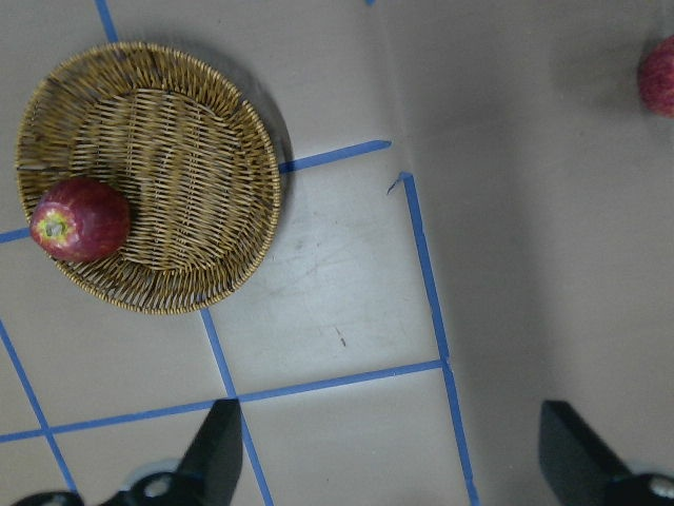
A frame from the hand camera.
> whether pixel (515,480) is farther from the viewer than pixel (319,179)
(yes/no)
yes
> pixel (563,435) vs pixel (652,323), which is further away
pixel (652,323)
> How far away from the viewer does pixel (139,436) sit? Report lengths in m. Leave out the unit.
0.58
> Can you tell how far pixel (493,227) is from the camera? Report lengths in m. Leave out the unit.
0.47
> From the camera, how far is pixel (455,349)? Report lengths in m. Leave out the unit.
0.52
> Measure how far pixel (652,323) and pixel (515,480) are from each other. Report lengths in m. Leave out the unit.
0.23
